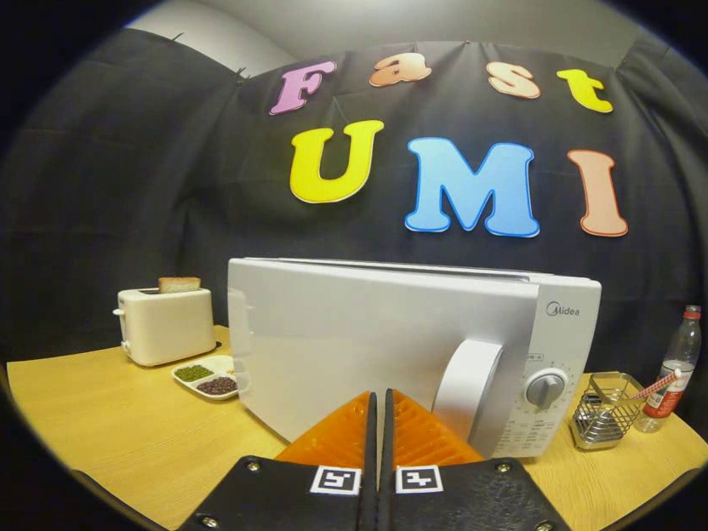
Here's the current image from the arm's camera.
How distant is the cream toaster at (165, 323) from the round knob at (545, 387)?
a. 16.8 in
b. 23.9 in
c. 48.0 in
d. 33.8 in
b.
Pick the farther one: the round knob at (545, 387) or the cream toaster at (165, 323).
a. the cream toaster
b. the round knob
a.
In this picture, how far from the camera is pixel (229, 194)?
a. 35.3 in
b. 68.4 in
a.
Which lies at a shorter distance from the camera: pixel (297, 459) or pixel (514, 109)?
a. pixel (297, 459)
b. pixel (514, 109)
a.
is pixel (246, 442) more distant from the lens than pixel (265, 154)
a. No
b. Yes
a.
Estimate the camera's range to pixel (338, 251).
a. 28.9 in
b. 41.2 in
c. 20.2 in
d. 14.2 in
a.
